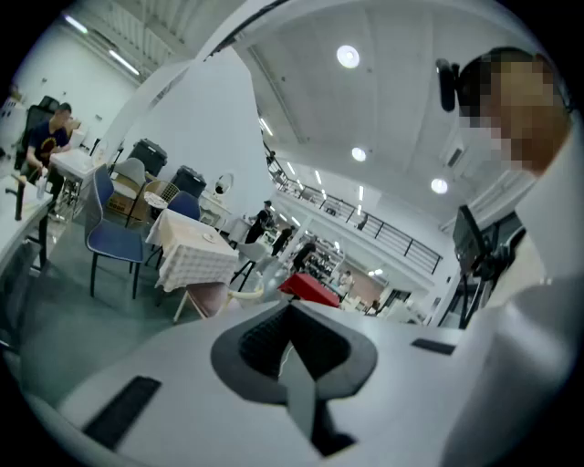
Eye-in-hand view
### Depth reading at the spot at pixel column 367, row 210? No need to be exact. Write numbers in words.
five hundred sixty-seven centimetres

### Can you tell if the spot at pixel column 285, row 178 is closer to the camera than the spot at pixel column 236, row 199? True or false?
false

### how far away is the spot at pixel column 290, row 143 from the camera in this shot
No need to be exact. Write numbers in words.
six hundred twenty-three centimetres

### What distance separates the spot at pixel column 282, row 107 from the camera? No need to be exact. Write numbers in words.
four hundred forty-seven centimetres

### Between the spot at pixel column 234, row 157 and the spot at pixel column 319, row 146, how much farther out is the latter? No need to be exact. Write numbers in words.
two hundred forty centimetres

